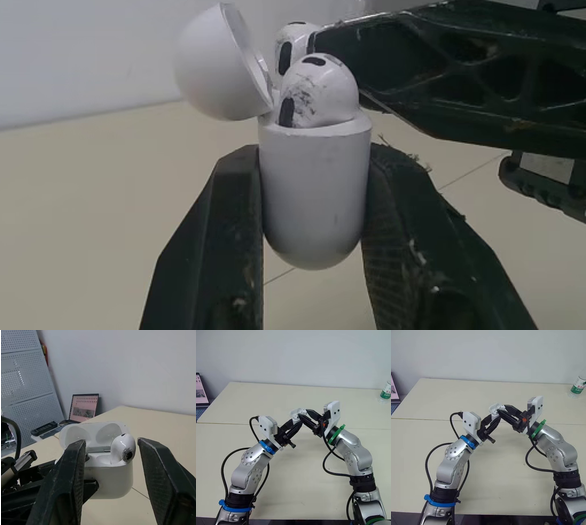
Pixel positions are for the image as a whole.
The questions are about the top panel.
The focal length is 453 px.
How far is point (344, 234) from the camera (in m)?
0.080
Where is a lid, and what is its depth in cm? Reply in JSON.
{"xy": [220, 65], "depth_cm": 7.7}
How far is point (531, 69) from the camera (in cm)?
7.7
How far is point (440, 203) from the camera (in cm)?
7.0
